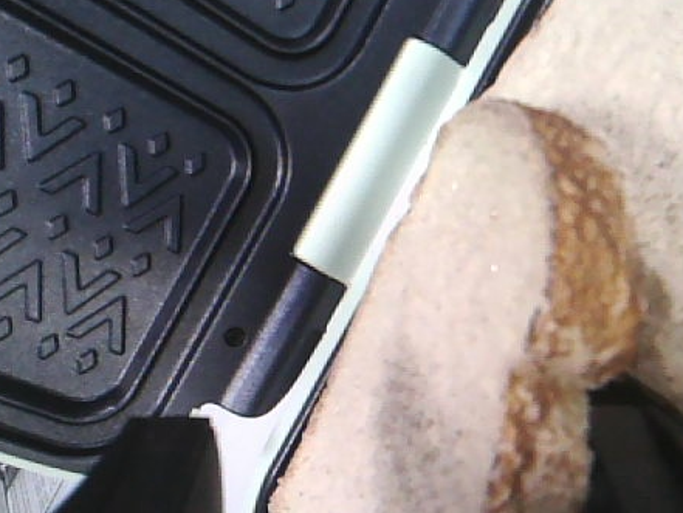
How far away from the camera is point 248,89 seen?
0.735ft

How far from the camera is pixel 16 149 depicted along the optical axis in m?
0.21

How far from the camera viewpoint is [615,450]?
9.6 cm

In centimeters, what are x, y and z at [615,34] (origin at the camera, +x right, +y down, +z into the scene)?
(6.1, -5.0, 17.0)

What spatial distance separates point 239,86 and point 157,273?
60mm

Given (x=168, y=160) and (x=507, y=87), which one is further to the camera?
(x=168, y=160)

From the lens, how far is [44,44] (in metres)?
0.21

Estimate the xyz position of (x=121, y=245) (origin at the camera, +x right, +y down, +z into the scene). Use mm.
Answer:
(-63, -3, 224)

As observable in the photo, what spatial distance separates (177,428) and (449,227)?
5.1 centimetres

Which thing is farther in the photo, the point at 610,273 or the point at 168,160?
the point at 168,160

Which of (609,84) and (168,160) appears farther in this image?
(168,160)

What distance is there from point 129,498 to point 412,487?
47mm

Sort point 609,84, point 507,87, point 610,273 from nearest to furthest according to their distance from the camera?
point 610,273 → point 609,84 → point 507,87

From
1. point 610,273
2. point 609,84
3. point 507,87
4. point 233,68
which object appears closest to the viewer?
point 610,273

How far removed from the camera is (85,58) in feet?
0.69

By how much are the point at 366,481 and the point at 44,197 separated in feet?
0.41

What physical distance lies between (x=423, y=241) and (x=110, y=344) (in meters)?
0.13

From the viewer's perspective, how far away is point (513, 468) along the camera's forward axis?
0.10m

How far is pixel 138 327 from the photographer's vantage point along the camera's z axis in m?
0.23

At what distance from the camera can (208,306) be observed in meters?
0.23

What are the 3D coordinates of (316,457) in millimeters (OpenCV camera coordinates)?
(-6, 45, 172)

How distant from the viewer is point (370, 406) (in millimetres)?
150

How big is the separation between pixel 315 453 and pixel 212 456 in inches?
2.73
